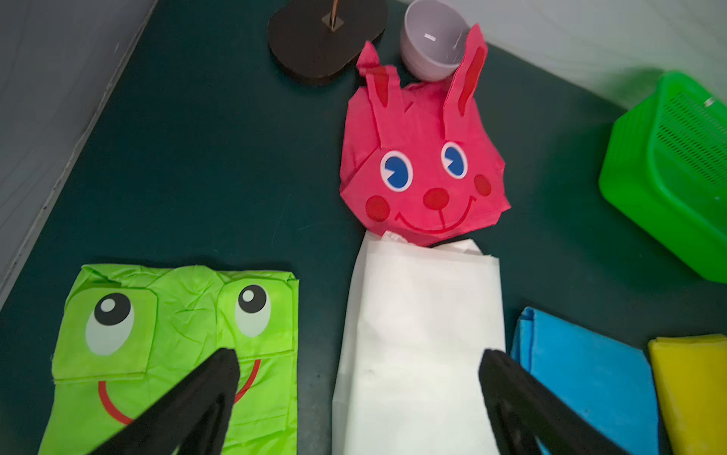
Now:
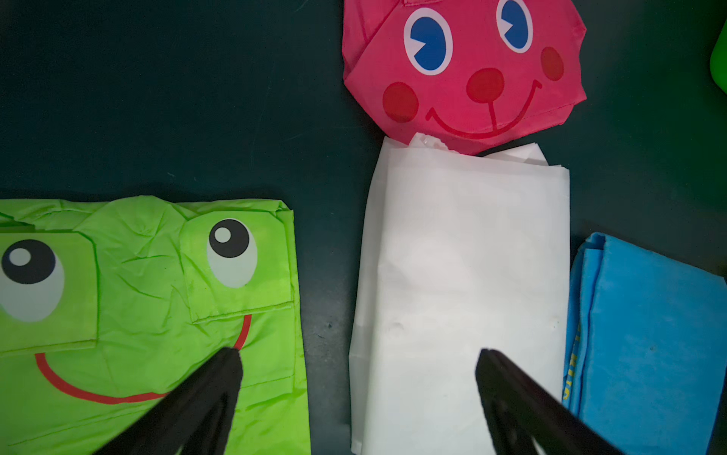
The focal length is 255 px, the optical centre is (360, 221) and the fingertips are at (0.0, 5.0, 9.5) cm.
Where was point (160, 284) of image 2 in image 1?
[199, 330]
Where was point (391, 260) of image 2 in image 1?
[367, 320]
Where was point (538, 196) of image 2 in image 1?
[475, 277]
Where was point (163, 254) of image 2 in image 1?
[205, 308]
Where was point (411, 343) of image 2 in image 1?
[381, 387]
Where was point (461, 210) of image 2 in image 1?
[417, 285]
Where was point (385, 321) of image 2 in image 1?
[361, 367]
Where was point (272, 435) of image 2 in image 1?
out of view
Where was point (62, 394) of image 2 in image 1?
[110, 418]
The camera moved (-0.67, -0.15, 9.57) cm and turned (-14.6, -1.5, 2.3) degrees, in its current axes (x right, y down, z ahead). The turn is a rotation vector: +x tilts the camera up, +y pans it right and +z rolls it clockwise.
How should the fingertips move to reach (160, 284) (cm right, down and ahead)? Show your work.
In image 1: (199, 330)
Lens distortion: small
Corrected for the turn = (199, 330) rotated by (14.6, 1.5, -2.3) degrees = (222, 264)
Shift in x = 222 − 160 = 62 px
Pixels from centre = 222 − 360 = -138 px
Depth = (focal length × move right − pixels from centre × move ahead) / shift = (255 × (-0.67) − (-138) × 9.57) / 62 = (-170.85 − (-1320.66)) / 62 = 1149.81 / 62 = 18.5 cm
Right of the camera ≈ -14.6 cm
Down from the camera ≈ 4.3 cm
From the fingertips = (right, down, depth) − fingertips = (-14.6, 4.3, 18.5) − (0.0, 5.0, 9.5) = (-14.6, -0.7, 9.0) cm
Is that point where the fingertips would close? no
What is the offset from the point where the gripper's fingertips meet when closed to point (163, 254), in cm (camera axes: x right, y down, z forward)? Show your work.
In image 1: (205, 308)
Lens distortion: small
Corrected for the turn = (205, 308) rotated by (14.6, 1.5, -2.3) degrees = (224, 245)
Shift in x = 224 − 163 = 61 px
Pixels from centre = 224 − 360 = -136 px
Depth = (focal length × move right − pixels from centre × move ahead) / shift = (255 × (-0.67) − (-136) × 9.57) / 61 = (-170.85 − (-1301.52)) / 61 = 1130.67 / 61 = 18.5 cm
Right of the camera ≈ -14.4 cm
Down from the camera ≈ 2.2 cm
From the fingertips = (right, down, depth) − fingertips = (-14.4, 2.2, 18.5) − (0.0, 5.0, 9.5) = (-14.4, -2.8, 9.0) cm
Is that point where the fingertips would close? no
